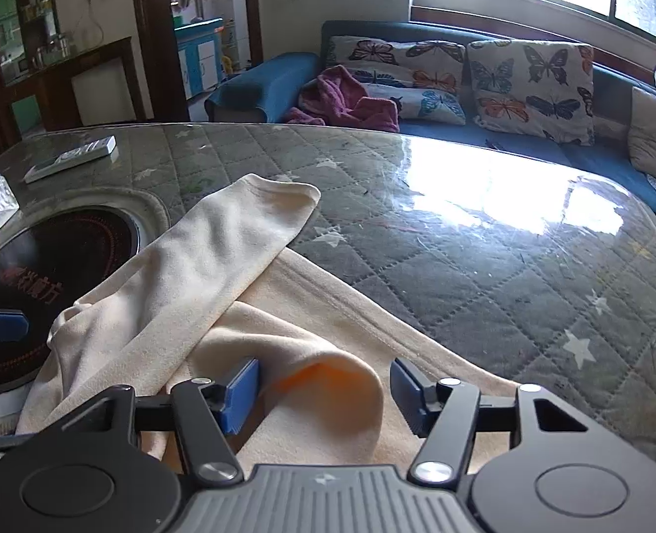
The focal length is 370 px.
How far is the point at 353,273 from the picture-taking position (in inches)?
10.05

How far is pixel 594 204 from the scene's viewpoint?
12.84 inches

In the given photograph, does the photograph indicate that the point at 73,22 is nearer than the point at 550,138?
No

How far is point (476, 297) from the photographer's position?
23.5cm

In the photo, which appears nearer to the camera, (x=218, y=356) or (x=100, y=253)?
(x=218, y=356)

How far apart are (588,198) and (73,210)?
58.5 cm

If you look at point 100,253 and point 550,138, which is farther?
point 550,138

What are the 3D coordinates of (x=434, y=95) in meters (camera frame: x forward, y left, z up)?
(1.391, -0.450, 0.722)

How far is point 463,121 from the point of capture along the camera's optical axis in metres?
1.359

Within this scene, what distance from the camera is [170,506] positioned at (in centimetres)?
4.3

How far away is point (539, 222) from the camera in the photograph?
0.979ft

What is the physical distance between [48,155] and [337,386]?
26.30 inches

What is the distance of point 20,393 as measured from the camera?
0.180m

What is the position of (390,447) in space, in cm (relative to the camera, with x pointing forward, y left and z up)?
(15.5, -2.9, -8.4)

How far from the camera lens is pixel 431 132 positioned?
1.306 metres

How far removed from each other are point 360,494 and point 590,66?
6.227 ft

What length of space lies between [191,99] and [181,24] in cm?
81.7

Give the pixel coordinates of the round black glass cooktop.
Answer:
[53, 260]
